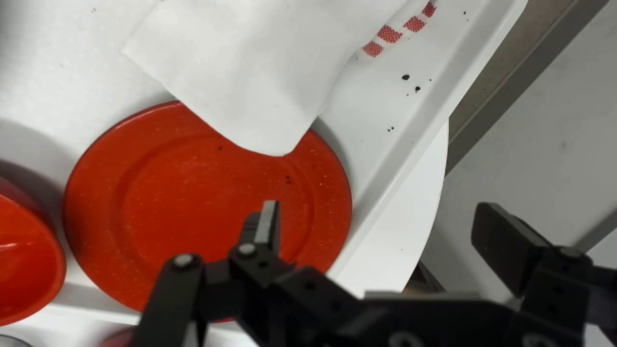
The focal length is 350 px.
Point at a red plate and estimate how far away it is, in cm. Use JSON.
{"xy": [203, 203], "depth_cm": 34.0}
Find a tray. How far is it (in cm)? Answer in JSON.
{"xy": [405, 116], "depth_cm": 34.5}
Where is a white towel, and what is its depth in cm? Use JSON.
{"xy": [261, 68], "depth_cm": 26.3}
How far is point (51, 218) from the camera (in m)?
0.285
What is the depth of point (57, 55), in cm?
25.7
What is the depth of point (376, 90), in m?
0.324
